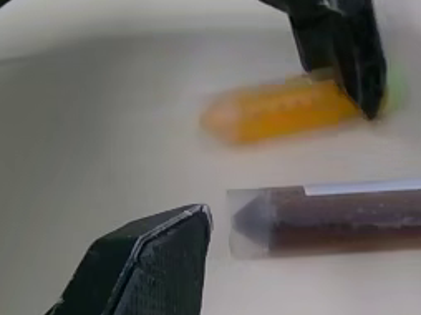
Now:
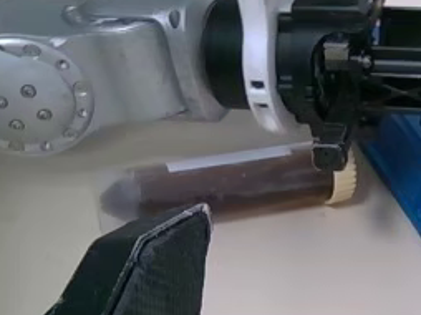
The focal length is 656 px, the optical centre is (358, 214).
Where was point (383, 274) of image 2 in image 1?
out of view
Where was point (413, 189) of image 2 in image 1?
out of view
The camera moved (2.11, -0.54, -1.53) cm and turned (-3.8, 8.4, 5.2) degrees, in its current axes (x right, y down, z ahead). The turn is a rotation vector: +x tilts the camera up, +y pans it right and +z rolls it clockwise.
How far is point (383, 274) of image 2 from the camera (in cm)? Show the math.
Match in image 1: out of view, so can't triangulate
Estimated depth: about 29.3 cm
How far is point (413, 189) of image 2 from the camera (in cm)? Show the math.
Match in image 1: out of view, so can't triangulate
Estimated depth: about 31.6 cm
